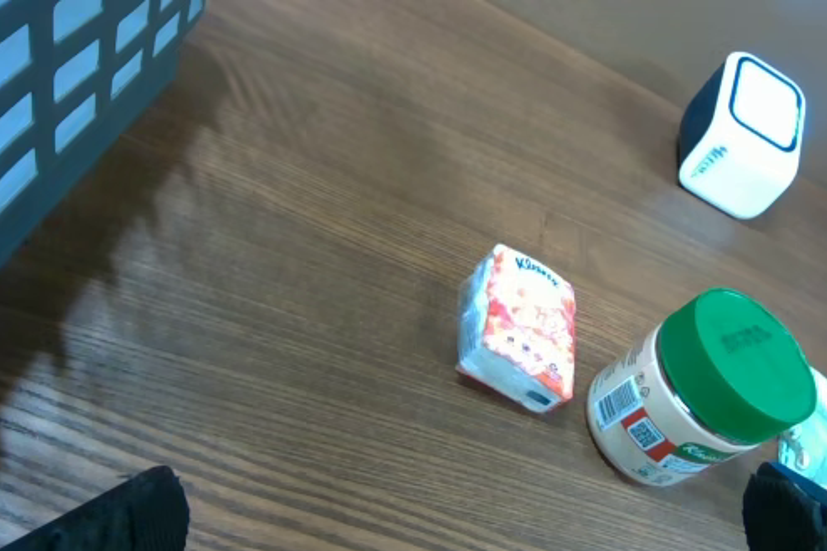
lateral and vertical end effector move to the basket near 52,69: Left by 125 millimeters, up by 64 millimeters.
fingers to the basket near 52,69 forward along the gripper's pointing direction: 105 millimeters.
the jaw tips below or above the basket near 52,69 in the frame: Below.
